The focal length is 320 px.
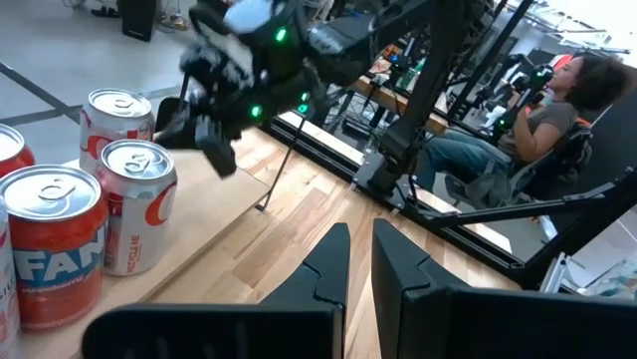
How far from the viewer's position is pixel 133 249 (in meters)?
0.288

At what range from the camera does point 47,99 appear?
1.911 meters

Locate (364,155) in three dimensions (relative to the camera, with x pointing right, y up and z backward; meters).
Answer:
(0.116, 0.071, -0.848)

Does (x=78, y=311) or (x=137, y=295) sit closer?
(x=78, y=311)

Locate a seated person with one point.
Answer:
(542, 111)

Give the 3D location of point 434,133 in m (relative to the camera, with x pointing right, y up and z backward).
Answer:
(0.587, 0.252, -1.657)

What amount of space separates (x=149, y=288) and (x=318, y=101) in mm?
275

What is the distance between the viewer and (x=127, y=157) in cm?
26.6

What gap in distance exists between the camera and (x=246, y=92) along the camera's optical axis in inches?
14.29

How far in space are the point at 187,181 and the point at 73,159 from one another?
1583mm

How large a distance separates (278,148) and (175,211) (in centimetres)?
36.1

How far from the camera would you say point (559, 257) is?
0.626 metres

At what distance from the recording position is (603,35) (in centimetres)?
401.9

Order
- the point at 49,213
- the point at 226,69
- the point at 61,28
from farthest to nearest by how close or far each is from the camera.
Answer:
the point at 61,28, the point at 226,69, the point at 49,213

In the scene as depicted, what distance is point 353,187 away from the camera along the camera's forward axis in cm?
72.1

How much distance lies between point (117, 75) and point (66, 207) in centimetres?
282.7

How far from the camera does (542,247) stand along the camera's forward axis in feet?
2.136

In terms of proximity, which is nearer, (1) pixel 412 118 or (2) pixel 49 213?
(2) pixel 49 213
